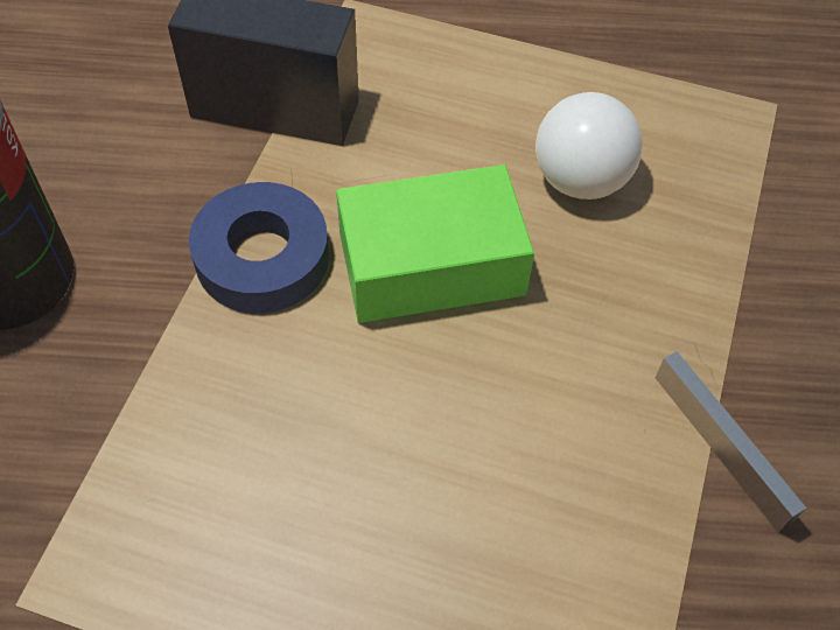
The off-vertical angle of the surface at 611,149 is 42 degrees.
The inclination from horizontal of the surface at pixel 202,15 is 0 degrees.
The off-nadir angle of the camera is 32 degrees.
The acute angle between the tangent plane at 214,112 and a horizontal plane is 90 degrees.
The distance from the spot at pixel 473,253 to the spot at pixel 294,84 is 5.6 inches.
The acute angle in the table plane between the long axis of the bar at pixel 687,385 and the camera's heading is 32 degrees.
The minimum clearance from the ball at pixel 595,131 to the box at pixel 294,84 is 4.2 inches.
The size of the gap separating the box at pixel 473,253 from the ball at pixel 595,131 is 0.9 inches.
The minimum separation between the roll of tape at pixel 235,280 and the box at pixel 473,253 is 0.3 inches.
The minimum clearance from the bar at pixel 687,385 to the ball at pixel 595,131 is 3.9 inches.
